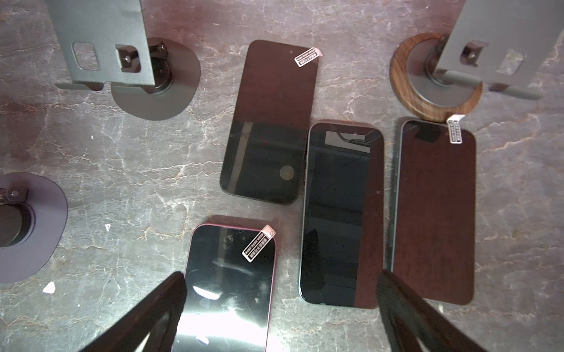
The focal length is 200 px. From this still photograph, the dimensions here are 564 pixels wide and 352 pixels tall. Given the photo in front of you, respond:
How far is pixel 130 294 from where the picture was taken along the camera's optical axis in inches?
6.39

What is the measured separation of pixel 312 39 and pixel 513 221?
257 mm

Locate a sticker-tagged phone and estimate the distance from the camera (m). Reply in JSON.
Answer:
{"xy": [433, 207], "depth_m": 0.178}

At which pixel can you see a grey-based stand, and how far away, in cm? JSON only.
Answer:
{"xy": [103, 45], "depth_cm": 13.6}

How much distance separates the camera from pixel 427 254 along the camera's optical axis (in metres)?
0.171

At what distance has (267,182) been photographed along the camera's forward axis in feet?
0.579

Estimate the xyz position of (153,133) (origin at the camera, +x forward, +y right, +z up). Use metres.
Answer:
(0.187, -0.118, 0.033)

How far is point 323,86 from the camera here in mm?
203

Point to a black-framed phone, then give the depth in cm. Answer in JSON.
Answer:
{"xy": [341, 213], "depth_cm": 17.2}

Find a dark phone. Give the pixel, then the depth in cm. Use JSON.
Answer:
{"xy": [268, 122], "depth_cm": 18.6}

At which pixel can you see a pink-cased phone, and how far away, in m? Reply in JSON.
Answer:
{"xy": [228, 289], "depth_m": 0.157}

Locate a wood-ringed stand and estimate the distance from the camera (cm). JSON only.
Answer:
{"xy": [488, 37], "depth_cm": 14.2}

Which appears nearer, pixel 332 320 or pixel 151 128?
pixel 332 320

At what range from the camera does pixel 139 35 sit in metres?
0.134

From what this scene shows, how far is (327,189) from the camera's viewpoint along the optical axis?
0.576 feet

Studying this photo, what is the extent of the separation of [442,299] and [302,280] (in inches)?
4.69

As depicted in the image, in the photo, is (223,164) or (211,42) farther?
(211,42)

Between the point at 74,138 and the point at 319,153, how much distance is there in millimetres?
227

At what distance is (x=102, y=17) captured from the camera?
0.129 m

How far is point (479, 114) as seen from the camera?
20.5 cm

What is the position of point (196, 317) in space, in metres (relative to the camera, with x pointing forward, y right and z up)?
(0.153, -0.064, -0.106)

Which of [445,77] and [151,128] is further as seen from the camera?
[151,128]

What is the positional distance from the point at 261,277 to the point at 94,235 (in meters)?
0.147
